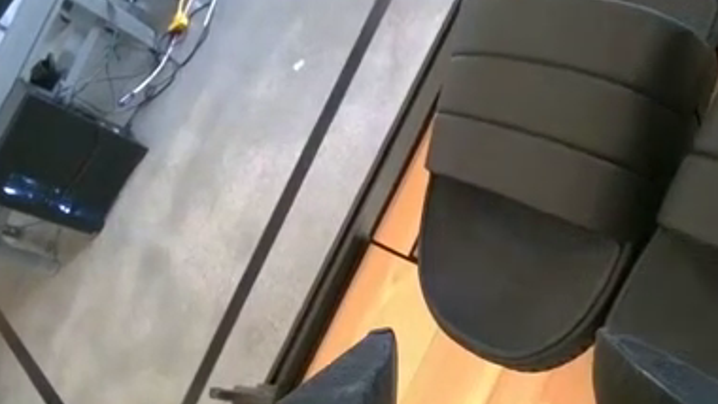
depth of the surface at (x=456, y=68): 231 millimeters.
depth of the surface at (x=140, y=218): 2555 millimeters.
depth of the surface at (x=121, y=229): 2626 millimeters.
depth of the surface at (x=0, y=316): 3095 millimeters.
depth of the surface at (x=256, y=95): 2356 millimeters.
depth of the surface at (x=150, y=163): 2680 millimeters.
